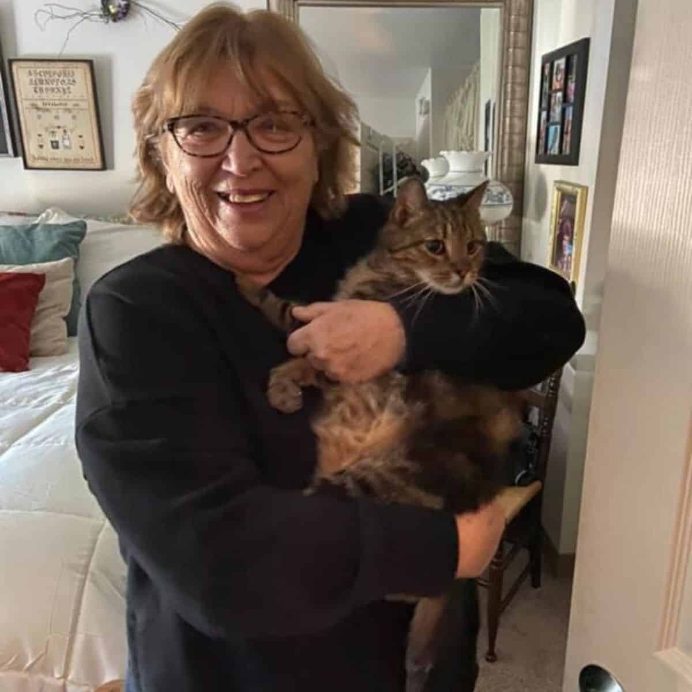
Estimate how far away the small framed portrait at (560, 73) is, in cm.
234.4
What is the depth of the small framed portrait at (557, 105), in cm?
238.9
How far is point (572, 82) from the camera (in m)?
2.240
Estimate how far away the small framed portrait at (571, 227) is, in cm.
231.4
